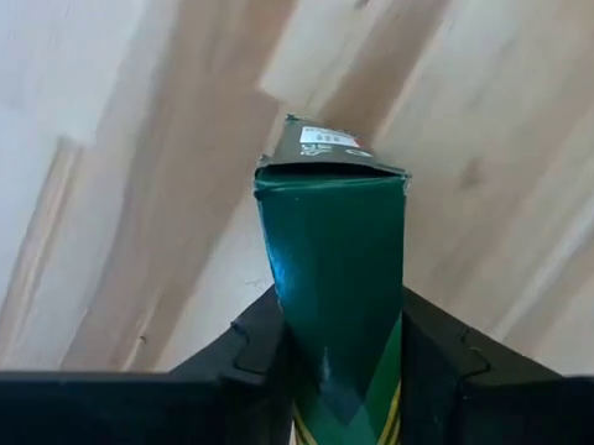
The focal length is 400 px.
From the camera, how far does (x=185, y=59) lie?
0.14 m

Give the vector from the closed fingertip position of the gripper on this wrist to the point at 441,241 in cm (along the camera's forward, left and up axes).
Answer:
(4.6, -4.4, 1.3)

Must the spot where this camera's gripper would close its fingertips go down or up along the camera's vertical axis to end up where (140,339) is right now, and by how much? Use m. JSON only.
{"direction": "down", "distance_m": 0.030}

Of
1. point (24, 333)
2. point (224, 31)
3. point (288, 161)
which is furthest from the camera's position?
point (24, 333)

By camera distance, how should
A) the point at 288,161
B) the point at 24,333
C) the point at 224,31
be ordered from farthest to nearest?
the point at 24,333 → the point at 224,31 → the point at 288,161

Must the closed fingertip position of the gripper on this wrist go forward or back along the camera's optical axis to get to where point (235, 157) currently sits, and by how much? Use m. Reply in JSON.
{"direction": "forward", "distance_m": 0.040}

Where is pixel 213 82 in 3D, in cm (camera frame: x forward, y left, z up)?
(14.2, 2.9, 5.0)

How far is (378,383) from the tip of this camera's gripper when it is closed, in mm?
33

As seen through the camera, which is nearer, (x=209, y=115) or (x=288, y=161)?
(x=288, y=161)

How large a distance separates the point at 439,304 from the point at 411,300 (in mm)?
84

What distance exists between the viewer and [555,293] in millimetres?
160

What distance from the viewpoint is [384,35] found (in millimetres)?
137

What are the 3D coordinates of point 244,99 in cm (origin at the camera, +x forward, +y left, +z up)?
(14.3, 1.9, 4.4)

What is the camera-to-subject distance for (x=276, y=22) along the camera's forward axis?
0.14 metres

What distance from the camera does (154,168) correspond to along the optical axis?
151 millimetres

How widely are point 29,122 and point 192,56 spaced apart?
0.07 m

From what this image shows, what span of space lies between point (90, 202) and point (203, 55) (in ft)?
0.23

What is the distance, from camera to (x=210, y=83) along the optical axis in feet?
0.47

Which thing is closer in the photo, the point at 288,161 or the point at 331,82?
the point at 288,161

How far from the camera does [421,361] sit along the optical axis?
0.237 feet

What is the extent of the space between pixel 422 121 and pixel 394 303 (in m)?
0.09

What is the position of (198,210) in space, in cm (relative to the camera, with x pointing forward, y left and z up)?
(15.5, 3.8, 0.5)

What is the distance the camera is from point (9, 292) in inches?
6.54

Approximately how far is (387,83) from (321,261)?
0.09m

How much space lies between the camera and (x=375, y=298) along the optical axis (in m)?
0.07

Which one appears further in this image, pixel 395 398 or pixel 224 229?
pixel 224 229
